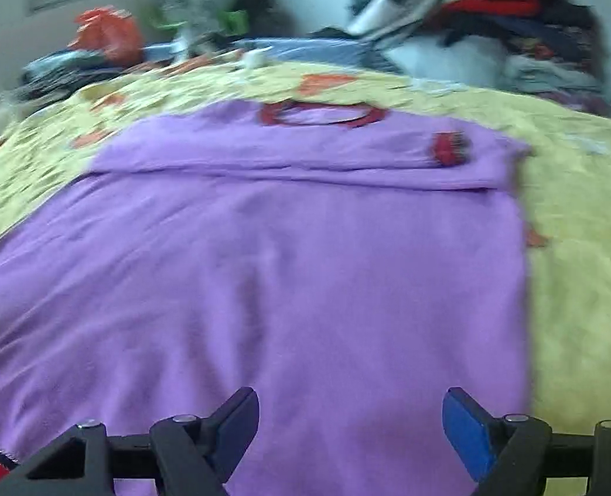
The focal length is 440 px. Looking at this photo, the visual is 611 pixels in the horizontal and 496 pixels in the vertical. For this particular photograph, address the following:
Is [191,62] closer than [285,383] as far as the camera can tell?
No

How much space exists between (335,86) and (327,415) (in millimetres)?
608

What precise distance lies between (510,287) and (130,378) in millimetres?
227

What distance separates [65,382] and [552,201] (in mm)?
390

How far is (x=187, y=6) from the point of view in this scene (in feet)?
7.742

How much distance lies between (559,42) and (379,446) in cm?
204.8

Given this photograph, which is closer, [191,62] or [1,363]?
[1,363]

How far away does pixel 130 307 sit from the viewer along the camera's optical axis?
0.269 meters

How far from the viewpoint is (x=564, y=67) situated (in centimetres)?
160.0

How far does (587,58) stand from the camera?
1572 mm

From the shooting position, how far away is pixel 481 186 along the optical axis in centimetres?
34.8

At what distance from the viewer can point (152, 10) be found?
2353 millimetres

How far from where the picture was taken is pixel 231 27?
2602 millimetres

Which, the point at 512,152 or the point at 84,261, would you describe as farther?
the point at 512,152

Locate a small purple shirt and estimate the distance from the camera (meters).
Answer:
(263, 265), 0.293 meters

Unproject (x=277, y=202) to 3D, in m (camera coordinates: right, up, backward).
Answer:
(-0.023, 0.038, -0.366)

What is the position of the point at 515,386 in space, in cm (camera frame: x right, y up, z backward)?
(10.2, -6.6, -18.7)

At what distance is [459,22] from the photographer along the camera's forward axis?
5.720ft
